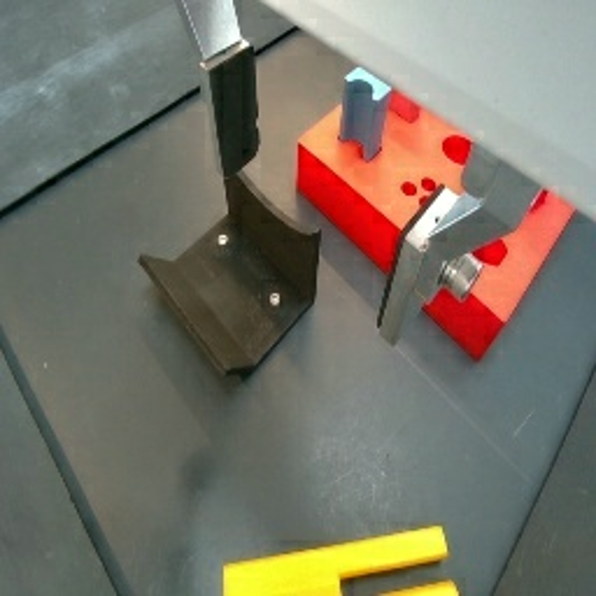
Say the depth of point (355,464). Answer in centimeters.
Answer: 28.1 cm
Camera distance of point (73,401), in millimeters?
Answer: 301 mm
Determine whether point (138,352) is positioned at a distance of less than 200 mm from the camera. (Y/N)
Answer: N
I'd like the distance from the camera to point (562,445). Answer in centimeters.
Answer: 28.0 cm
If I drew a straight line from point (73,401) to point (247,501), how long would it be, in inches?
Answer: 6.3 in
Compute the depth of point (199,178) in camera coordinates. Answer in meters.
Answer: 0.418 m
